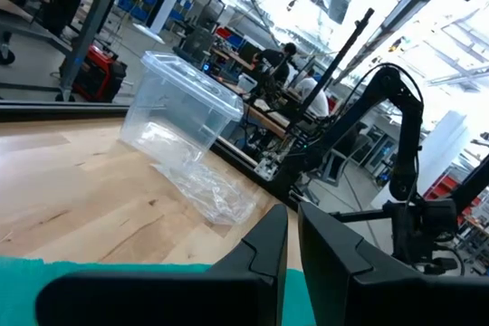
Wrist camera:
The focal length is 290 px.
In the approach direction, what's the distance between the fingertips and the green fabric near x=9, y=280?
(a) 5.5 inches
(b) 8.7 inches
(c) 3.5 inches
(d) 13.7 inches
c
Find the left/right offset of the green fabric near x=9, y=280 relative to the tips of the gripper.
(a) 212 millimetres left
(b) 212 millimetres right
a
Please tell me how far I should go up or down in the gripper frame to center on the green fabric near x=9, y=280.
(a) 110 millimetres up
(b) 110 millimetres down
b
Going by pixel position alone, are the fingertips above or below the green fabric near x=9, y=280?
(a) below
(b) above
b
